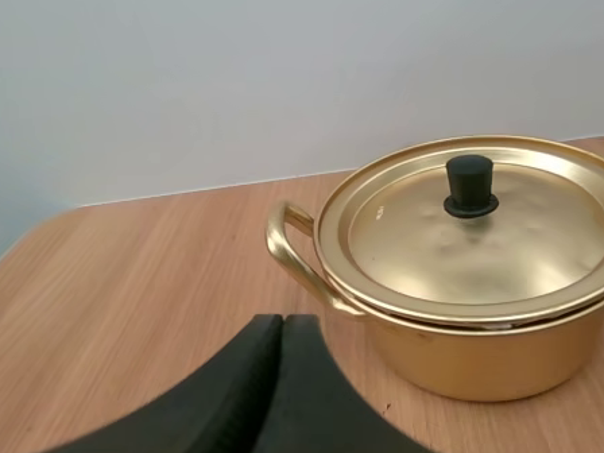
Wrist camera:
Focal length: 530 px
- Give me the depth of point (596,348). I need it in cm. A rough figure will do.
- roughly 26 cm
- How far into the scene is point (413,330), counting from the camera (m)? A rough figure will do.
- roughly 0.22 m
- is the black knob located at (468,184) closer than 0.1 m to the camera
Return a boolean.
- false
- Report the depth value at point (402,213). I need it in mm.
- roughly 280 mm
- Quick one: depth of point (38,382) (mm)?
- roughly 342 mm
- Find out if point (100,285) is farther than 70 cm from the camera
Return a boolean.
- false
